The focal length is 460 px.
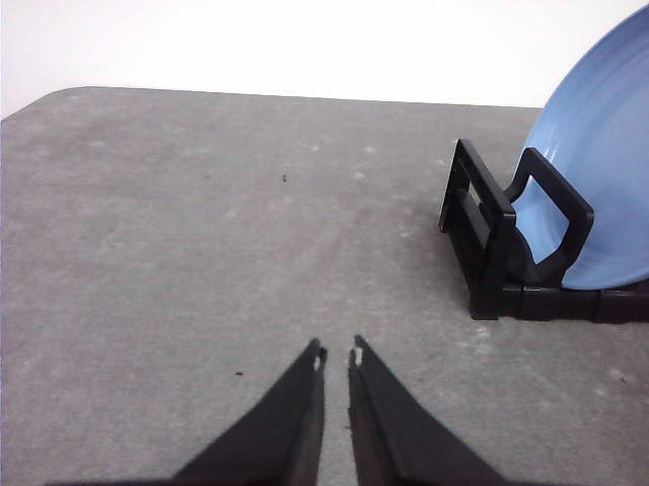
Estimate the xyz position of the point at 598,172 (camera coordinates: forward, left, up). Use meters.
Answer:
(0.343, -0.193, 0.052)

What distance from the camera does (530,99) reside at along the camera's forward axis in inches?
27.91

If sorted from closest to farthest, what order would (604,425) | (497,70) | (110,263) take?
(604,425), (110,263), (497,70)

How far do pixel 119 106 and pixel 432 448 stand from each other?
665 millimetres

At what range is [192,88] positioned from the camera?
69.9 cm

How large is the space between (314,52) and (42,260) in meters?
0.48

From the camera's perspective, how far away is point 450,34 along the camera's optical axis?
657 mm

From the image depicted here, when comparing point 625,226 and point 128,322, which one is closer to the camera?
point 128,322

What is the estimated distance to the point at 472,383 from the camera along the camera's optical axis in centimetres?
25.9

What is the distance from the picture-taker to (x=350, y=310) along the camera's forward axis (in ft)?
1.00

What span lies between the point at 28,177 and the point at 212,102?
0.942 feet

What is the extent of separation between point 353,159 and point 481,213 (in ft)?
0.77

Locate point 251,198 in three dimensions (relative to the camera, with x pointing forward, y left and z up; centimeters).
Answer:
(42.7, 8.0, 4.0)

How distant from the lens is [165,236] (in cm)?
36.7

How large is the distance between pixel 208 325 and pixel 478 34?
579 millimetres

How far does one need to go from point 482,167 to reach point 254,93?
482mm

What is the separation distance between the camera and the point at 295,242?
37.0 centimetres

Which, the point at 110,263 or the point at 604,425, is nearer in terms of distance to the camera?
the point at 604,425

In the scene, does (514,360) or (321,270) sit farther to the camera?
(321,270)

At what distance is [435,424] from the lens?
84 mm

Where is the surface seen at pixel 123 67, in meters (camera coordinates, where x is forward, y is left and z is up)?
(0.681, 0.315, 0.258)

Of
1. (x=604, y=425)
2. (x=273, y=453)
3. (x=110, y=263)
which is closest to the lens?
(x=273, y=453)

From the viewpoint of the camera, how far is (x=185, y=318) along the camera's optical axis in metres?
0.29
